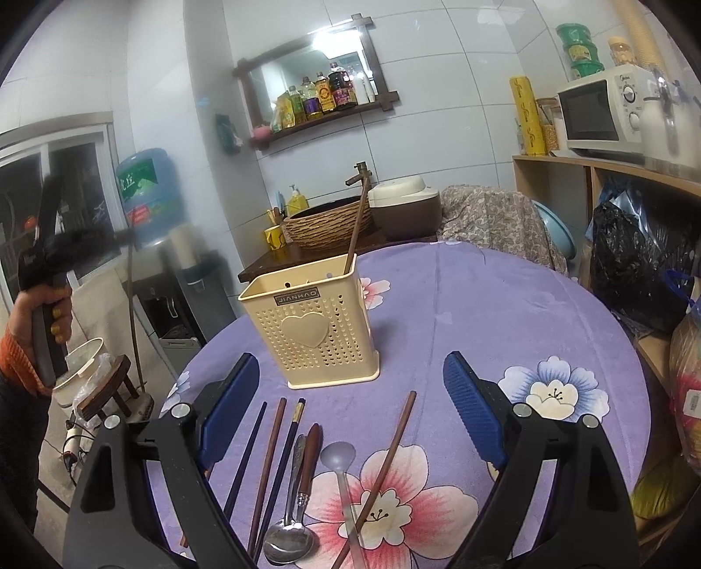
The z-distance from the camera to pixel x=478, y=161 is 109 cm.
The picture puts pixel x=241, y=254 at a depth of 111 cm.
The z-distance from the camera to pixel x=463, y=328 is 38 cm.
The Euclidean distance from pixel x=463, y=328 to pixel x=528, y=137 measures 99 cm.
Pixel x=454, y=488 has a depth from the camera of 18 cm.
